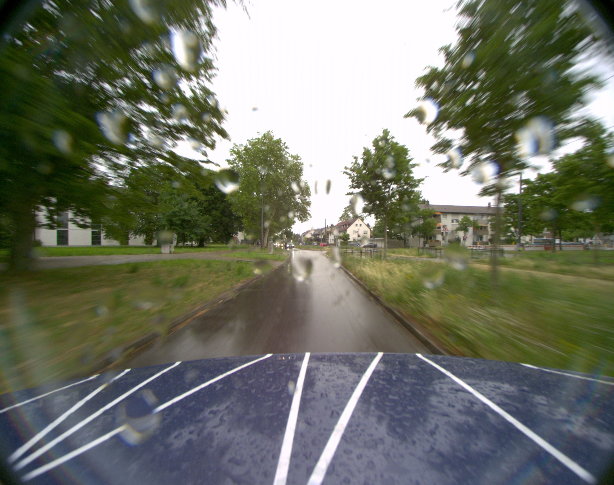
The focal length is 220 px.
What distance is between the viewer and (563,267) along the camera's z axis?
10.8m

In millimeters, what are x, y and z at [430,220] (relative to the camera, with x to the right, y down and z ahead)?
(24356, -4928, 42947)

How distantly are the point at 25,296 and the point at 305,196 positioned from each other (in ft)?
120

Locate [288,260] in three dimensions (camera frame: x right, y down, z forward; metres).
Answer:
(-1.88, 1.50, 20.82)

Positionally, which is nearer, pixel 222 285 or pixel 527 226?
pixel 222 285

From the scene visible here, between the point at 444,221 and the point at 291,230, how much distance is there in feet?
152

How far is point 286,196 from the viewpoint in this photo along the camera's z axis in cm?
3678

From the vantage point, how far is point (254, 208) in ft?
105

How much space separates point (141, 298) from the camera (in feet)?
16.9

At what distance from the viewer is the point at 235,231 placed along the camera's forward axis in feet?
130

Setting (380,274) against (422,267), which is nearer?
(380,274)

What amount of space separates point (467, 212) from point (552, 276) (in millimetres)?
52719

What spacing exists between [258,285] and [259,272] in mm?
687

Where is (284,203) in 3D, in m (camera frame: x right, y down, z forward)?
(-5.07, -8.67, 45.43)

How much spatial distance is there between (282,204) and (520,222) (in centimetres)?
3386

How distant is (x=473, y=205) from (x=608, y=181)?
61.0 metres

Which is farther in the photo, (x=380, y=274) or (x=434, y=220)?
(x=434, y=220)

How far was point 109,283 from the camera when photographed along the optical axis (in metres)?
6.37

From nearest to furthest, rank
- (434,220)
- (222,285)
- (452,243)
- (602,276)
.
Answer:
(222,285), (602,276), (434,220), (452,243)

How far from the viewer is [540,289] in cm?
461

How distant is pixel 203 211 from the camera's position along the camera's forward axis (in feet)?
112

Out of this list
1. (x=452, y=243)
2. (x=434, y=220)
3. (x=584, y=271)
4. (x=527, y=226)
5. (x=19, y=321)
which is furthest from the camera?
(x=452, y=243)

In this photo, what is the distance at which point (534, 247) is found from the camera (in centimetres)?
3675
